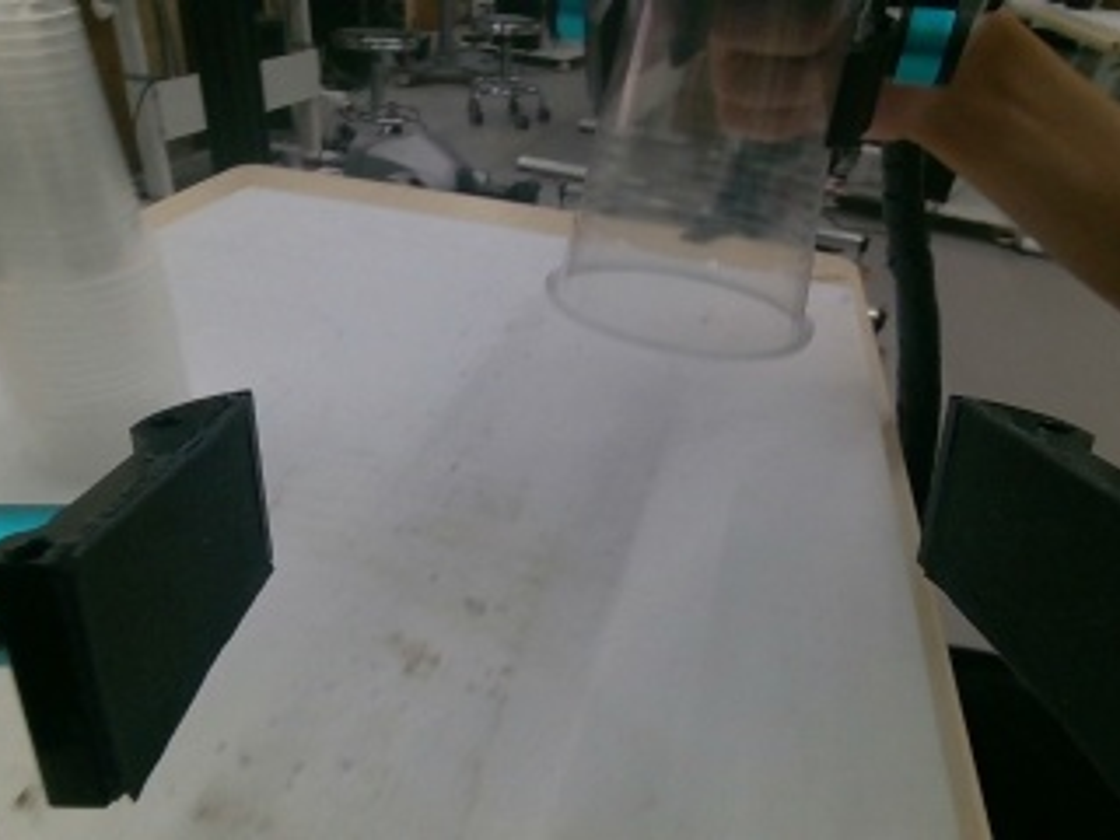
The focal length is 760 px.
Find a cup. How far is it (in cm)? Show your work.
Location: (722, 218)
Opposite edges: (597, 153), (819, 184)
Size in pixels = √((819 − 597)² + (184 − 153)²) = 224 px
Actual size ≈ 5.1 cm
Depth = focal length × actual size / size in pixels = 760 × 5.1 / 224 = 17.3 cm
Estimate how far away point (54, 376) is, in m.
0.29
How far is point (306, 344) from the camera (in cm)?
43.2
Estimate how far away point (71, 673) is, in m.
0.06
